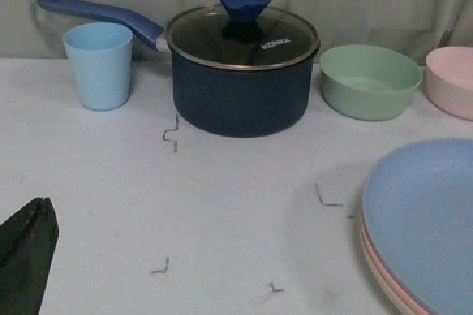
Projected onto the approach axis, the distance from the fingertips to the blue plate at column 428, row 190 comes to 28.6 centimetres.
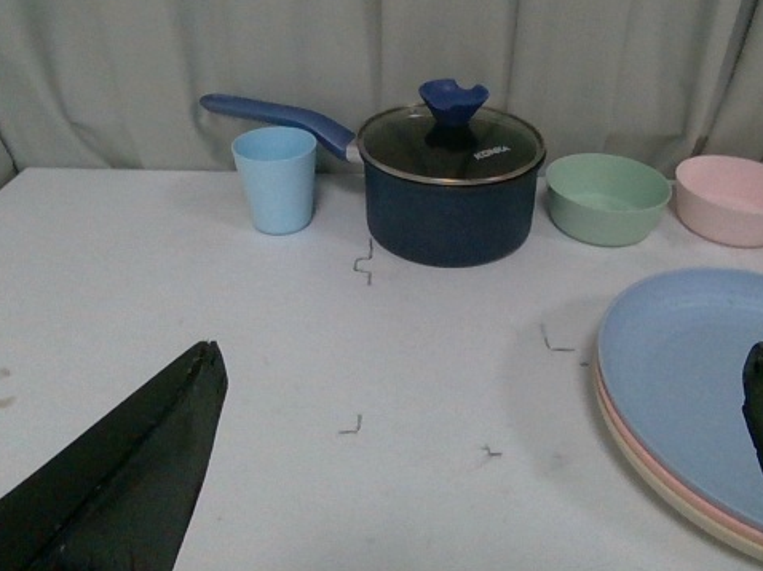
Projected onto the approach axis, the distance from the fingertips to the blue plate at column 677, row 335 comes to 28.3 centimetres.
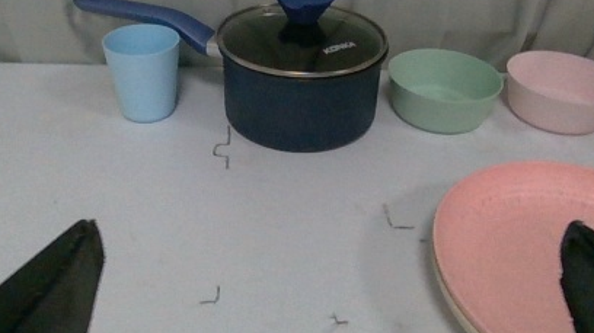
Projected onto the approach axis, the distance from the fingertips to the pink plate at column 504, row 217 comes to 28.0 centimetres.
